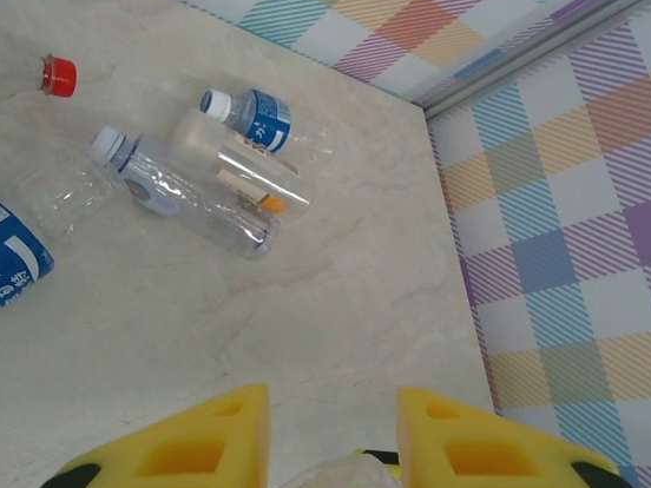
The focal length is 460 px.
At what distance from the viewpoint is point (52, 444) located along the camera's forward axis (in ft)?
1.077

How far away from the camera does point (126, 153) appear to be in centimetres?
38.2

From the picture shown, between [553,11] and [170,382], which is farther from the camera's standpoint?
[553,11]

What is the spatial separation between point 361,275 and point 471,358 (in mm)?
260

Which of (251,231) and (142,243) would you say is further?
(251,231)

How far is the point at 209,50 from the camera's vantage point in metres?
0.540

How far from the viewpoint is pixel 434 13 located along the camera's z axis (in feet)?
2.123

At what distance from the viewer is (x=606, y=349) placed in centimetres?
66.7

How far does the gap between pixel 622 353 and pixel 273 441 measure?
2.387ft

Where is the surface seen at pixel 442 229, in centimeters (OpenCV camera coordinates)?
(20.0, -2.5, 78.6)

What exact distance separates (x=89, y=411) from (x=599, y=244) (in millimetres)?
687

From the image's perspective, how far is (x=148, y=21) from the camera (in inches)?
19.33

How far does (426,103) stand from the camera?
2.834 ft

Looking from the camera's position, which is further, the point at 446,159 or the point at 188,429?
the point at 446,159

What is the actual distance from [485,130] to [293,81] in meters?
0.385

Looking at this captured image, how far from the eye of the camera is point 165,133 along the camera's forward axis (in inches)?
18.33

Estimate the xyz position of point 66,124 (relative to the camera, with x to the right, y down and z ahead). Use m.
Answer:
(-0.225, -0.104, 0.400)

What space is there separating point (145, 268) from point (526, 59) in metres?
0.673

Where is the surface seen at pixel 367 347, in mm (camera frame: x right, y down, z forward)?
(52, 128, 576)

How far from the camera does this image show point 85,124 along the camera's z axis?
41.1 centimetres

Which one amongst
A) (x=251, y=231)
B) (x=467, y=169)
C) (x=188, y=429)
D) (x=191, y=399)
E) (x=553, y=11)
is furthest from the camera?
(x=467, y=169)

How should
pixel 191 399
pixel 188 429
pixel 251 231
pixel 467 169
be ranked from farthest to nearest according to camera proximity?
1. pixel 467 169
2. pixel 251 231
3. pixel 191 399
4. pixel 188 429

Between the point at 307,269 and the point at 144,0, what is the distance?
1.132 ft
